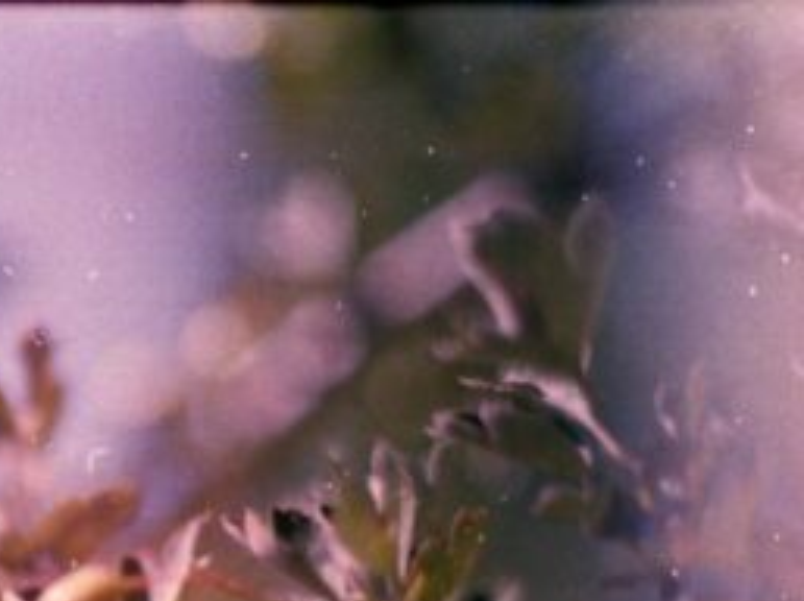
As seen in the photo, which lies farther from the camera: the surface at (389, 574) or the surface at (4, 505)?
I think the surface at (4, 505).
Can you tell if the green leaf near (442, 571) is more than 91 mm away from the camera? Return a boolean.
True
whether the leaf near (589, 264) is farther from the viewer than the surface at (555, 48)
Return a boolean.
False
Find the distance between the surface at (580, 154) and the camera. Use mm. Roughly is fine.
That's 270 mm.
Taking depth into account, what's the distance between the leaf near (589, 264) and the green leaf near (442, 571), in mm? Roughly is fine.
I'd say 35 mm.
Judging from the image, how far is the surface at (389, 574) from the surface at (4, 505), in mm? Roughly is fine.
Best guess: 47 mm.
